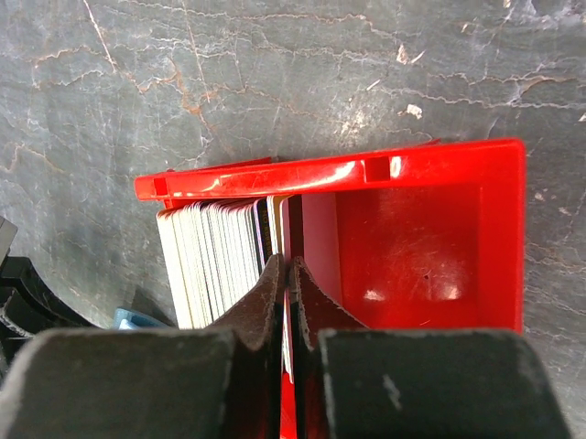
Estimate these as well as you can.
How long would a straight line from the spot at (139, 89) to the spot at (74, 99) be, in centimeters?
Around 7.9 centimeters.

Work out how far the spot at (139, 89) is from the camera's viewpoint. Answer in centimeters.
Around 24.7 centimeters.

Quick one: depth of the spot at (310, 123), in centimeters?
Around 19.1 centimeters.

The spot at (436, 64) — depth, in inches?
Around 6.1 inches.

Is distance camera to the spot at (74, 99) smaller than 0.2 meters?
No.

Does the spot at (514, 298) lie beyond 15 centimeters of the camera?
No.

